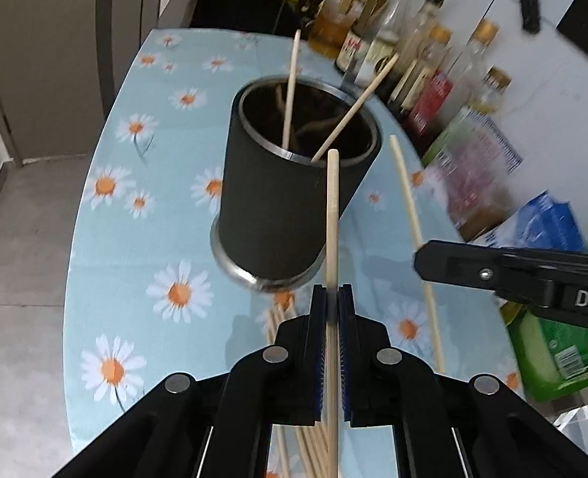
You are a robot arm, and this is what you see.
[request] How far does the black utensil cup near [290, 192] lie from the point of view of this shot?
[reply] 19.5 cm
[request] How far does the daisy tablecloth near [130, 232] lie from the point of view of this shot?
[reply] 29.8 cm
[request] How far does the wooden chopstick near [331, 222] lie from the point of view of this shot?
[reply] 14.2 cm
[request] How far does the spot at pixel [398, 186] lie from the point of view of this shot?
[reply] 43.3 cm
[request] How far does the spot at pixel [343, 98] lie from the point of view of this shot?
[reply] 23.2 cm
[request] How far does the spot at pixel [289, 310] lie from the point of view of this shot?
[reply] 29.7 cm
